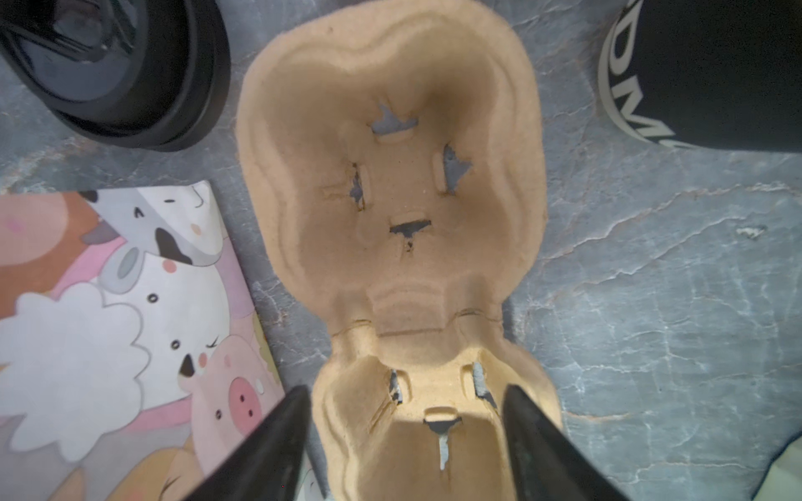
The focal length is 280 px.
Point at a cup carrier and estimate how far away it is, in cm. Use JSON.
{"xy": [390, 194], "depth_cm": 14.0}
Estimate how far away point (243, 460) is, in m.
0.066
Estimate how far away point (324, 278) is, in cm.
11.7
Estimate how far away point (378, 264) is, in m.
0.127
